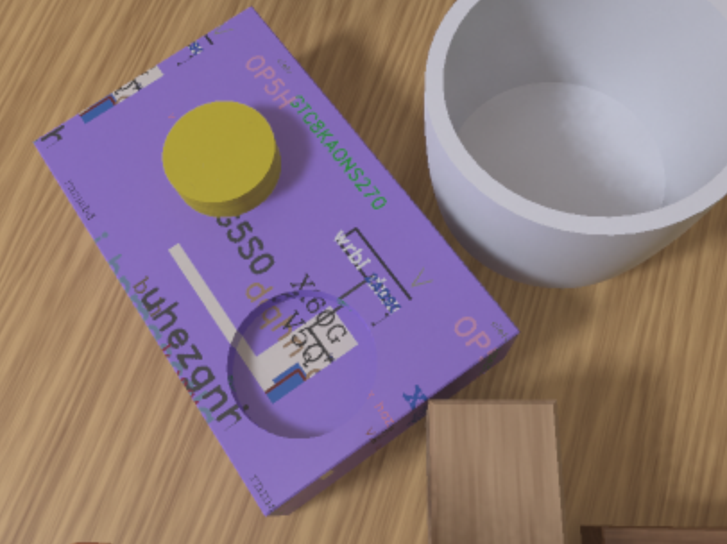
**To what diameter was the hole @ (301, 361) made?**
4.1 centimetres.

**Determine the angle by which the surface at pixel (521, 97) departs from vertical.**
89°.

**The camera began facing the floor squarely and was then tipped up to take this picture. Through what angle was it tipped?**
20°.

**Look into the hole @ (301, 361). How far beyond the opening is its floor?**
0.6 centimetres.

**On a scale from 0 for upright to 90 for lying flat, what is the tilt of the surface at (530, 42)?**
5°.

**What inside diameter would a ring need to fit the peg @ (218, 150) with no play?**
3.2 centimetres.

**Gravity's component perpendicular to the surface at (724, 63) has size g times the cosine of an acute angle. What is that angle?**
89°.

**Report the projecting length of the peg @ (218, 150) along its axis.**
1.0 centimetres.

